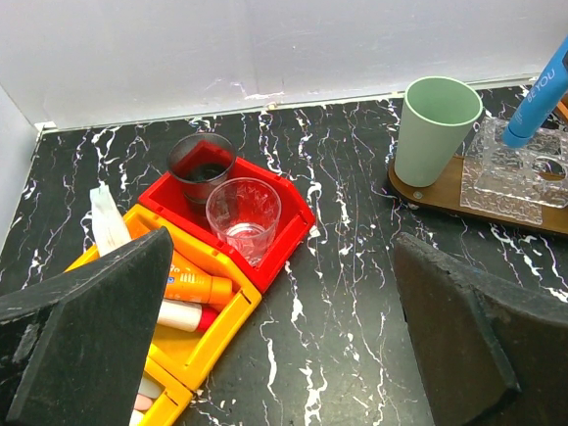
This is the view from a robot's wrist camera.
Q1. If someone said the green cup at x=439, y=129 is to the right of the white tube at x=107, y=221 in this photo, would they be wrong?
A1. no

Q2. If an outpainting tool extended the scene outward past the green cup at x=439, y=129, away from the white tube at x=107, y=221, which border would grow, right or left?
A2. right

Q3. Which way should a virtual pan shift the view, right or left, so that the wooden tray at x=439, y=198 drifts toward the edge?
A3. left

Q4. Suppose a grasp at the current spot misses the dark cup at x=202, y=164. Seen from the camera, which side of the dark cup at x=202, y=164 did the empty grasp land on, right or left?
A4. right

